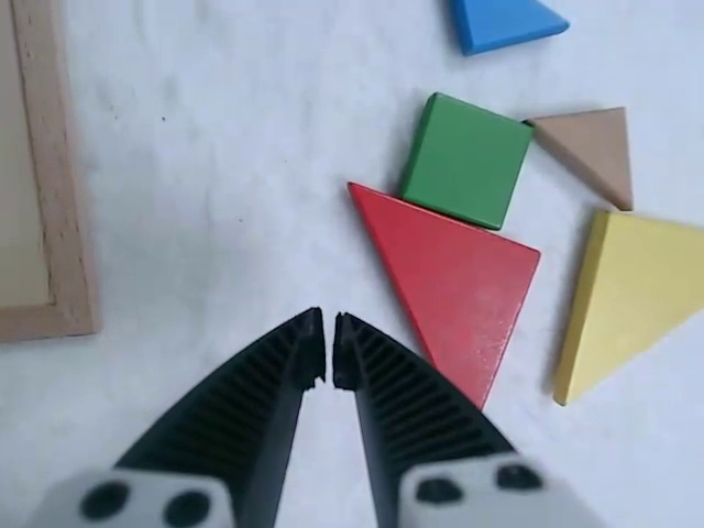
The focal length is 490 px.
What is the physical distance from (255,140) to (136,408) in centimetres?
9.7

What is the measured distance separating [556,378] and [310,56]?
141 mm

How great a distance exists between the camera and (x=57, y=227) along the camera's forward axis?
0.154 meters

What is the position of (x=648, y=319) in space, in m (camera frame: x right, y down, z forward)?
(0.100, 0.019, 0.174)

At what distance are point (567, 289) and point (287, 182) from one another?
4.15 inches

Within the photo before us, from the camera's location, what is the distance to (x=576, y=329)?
0.571ft

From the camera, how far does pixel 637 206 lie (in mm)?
179

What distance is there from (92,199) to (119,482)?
0.112 metres

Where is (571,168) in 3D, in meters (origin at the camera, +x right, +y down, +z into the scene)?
(0.072, -0.033, 0.172)

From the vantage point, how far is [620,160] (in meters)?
0.168

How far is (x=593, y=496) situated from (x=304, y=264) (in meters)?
0.137

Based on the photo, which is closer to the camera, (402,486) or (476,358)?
(402,486)

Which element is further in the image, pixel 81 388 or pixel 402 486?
pixel 81 388

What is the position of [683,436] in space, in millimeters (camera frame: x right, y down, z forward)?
(121, 65, 187)

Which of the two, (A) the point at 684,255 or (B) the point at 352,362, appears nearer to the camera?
(B) the point at 352,362

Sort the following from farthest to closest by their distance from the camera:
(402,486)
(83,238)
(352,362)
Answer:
(83,238) → (352,362) → (402,486)

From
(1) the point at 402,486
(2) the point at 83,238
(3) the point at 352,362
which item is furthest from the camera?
(2) the point at 83,238

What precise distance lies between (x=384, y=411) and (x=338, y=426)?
0.084 meters

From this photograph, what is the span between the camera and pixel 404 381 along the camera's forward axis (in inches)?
4.07

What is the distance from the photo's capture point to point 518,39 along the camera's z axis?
164 mm

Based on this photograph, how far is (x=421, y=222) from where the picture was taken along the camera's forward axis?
6.31 inches

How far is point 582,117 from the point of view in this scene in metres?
0.166

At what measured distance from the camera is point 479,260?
0.163 metres
